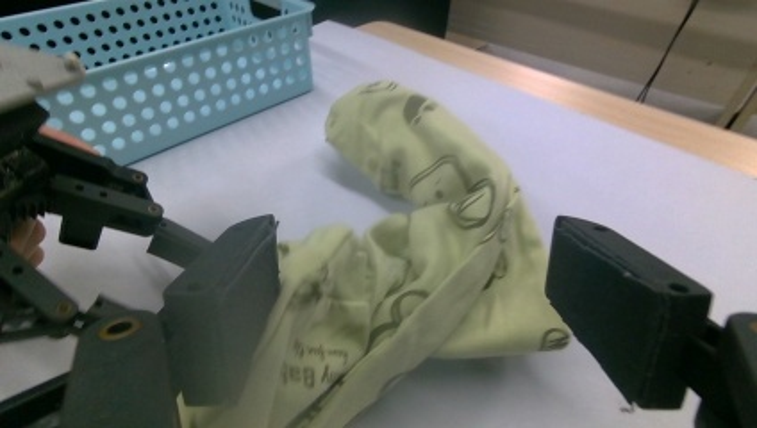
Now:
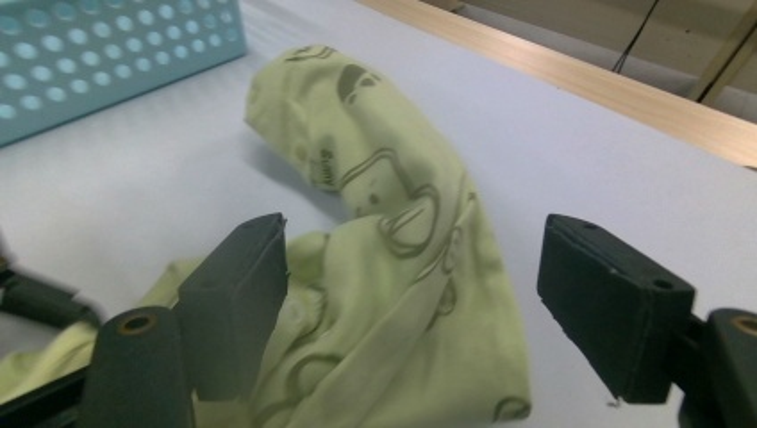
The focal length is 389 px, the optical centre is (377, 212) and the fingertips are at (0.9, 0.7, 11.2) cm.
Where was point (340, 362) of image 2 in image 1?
[427, 297]
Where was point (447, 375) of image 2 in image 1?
[503, 317]
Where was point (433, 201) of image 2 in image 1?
[490, 189]
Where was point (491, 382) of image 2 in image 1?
[539, 318]
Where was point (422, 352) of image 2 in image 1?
[483, 301]
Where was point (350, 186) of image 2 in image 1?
[418, 186]
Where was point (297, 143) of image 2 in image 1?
[369, 157]
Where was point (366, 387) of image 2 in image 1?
[447, 316]
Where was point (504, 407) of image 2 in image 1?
[549, 336]
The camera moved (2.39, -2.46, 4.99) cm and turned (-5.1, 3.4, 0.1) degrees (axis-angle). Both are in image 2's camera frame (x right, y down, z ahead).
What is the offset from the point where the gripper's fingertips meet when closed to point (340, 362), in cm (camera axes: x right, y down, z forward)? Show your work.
In image 1: (427, 297)
Lens distortion: small
Corrected for the turn = (427, 297) rotated by (5.1, -3.4, -0.1) degrees = (403, 261)
Disparity in y = 261 - 362 = -101 px
Pixels from centre = 261 - 212 = 49 px
Depth = (focal length * move down - pixels from centre * move ahead) / disparity = (389 * (-2.46) - 49 * 4.99) / (-101) = (-956.94 - 244.51) / (-101) = -1201.45 / (-101) = 11.9 cm
Right of the camera = (x - centre x) * depth / focal length = (340 - 377) * 11.9 / 389 = -1.1 cm
Down from the camera = (y - centre y) * depth / focal length = (362 - 212) * 11.9 / 389 = 4.6 cm
From the fingertips = (right, down, depth) - fingertips = (-1.1, 4.6, 11.9) - (0.9, 0.7, 11.2) = (-2.0, 3.9, 0.7) cm
Is that point where the fingertips would close? no
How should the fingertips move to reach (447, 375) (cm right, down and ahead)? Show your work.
In image 1: (503, 317)
Lens distortion: small
Corrected for the turn = (503, 317) rotated by (5.1, -3.4, -0.1) degrees = (476, 279)
Disparity in y = 279 - 375 = -96 px
Pixels from centre = 279 - 212 = 67 px
Depth = (focal length * move down - pixels from centre * move ahead) / disparity = (389 * (-2.46) - 67 * 4.99) / (-96) = (-956.94 - 334.33) / (-96) = -1291.27 / (-96) = 13.5 cm
Right of the camera = (x - centre x) * depth / focal length = (447 - 377) * 13.5 / 389 = 2.4 cm
Down from the camera = (y - centre y) * depth / focal length = (375 - 212) * 13.5 / 389 = 5.7 cm
From the fingertips = (right, down, depth) - fingertips = (2.4, 5.7, 13.5) - (0.9, 0.7, 11.2) = (1.5, 5.0, 2.3) cm
Is that point where the fingertips would close? no
